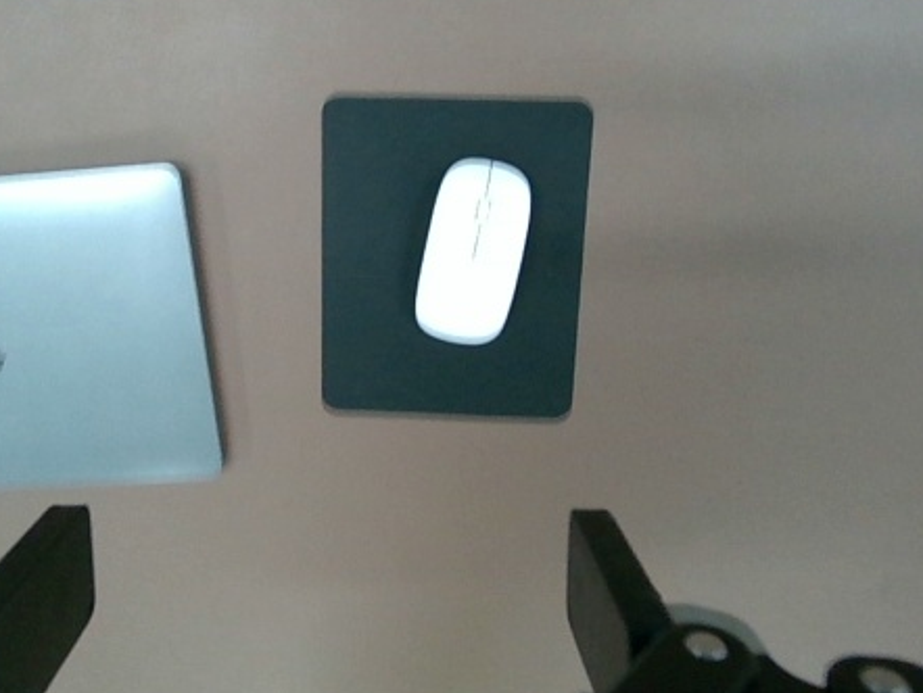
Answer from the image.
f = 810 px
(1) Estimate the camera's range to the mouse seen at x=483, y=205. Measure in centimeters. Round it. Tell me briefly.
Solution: The z-distance from the camera to the mouse seen at x=483, y=205 is 48 centimeters.
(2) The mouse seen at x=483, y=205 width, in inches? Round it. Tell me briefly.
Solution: The physical width of the mouse seen at x=483, y=205 comes out to 2 inches.
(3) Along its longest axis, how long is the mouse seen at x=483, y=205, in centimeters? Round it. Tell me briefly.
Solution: A ruler laid along the mouse seen at x=483, y=205 would read about 12 centimeters.
